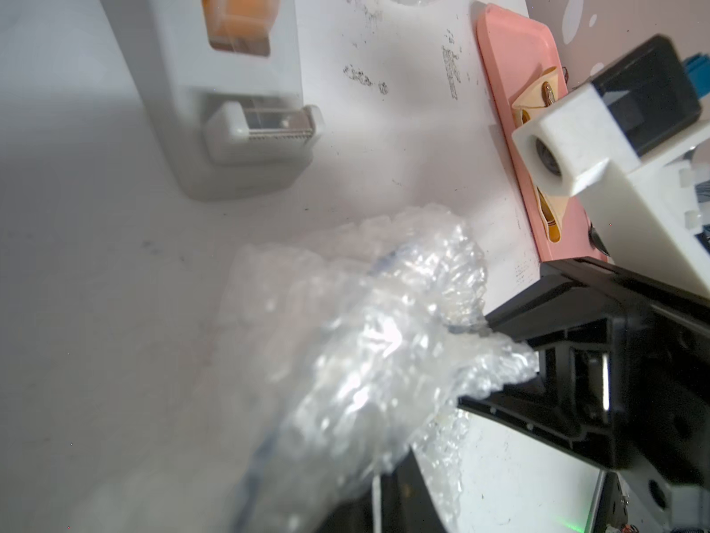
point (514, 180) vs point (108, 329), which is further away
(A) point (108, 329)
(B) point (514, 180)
B
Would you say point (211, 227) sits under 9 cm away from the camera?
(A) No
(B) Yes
A
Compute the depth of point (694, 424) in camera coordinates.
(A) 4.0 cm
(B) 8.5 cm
B
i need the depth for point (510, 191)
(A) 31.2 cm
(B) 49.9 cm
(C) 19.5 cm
A
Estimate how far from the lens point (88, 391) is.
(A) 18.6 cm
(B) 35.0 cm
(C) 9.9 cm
C
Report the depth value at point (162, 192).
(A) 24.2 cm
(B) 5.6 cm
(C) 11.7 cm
C
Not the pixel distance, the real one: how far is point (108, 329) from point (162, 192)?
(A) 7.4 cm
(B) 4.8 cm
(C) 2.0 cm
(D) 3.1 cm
B
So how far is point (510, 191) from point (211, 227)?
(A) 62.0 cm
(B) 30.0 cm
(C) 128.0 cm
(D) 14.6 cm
B
